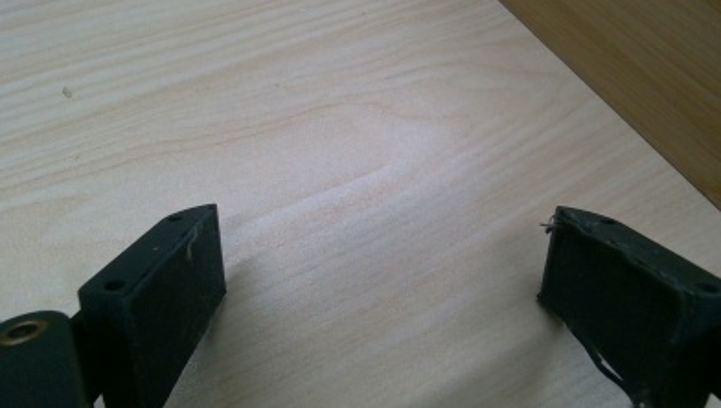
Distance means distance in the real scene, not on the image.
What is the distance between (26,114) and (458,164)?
5.37 inches

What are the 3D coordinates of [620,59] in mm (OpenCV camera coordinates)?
(78, -43, 121)

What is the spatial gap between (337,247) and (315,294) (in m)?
0.01

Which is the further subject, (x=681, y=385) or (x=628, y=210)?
(x=628, y=210)

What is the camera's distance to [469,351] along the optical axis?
0.306 feet

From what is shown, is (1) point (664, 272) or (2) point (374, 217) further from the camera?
(2) point (374, 217)

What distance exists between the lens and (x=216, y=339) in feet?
0.30

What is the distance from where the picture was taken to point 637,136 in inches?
4.92

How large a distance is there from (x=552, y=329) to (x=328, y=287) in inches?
2.17

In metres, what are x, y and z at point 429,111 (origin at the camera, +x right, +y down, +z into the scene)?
(0.022, -0.030, 0.128)

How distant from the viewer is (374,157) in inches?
4.70

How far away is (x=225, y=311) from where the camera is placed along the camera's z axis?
0.10 metres

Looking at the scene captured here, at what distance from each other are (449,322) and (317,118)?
0.07 meters

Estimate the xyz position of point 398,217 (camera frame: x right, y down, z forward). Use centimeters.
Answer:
(1.0, 0.4, 11.0)

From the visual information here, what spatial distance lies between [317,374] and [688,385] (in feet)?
0.22

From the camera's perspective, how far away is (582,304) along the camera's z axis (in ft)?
0.26

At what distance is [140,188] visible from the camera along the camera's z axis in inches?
4.41

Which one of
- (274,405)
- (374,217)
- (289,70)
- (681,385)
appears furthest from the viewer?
(289,70)

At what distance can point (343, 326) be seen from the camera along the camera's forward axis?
0.10 m

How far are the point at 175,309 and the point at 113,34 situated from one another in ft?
0.40

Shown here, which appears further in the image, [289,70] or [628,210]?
[289,70]

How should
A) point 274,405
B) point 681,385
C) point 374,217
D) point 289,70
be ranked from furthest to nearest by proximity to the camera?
point 289,70 > point 374,217 > point 274,405 > point 681,385

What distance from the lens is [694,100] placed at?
107 millimetres
